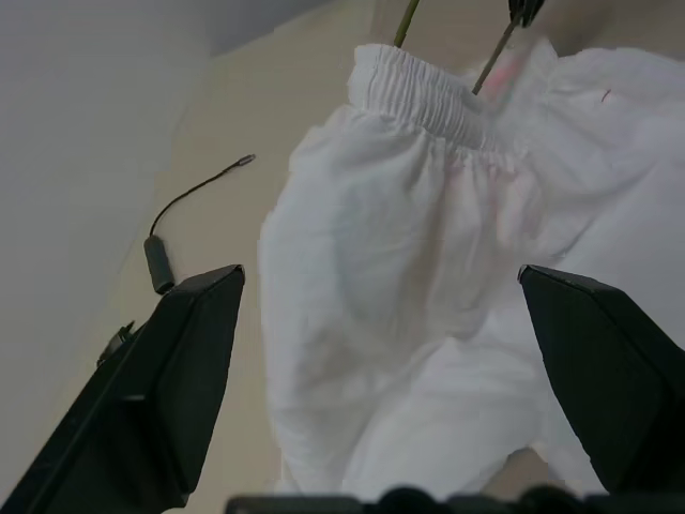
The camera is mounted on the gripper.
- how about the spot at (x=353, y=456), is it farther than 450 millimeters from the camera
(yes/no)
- no
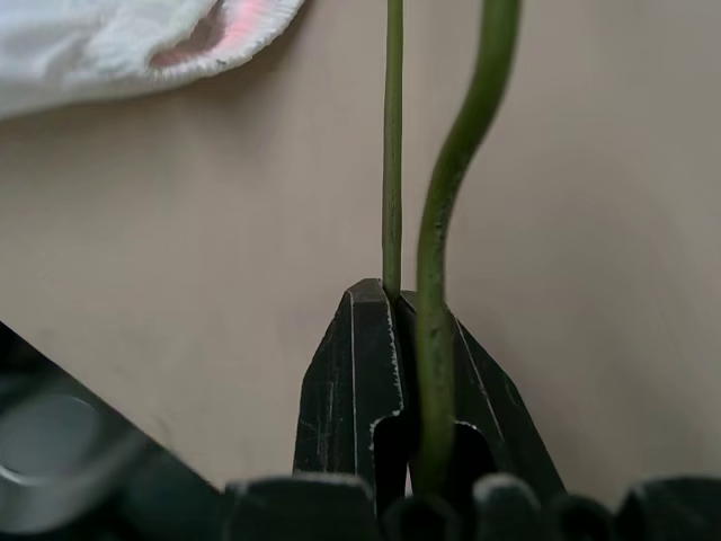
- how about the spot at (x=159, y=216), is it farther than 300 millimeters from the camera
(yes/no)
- no
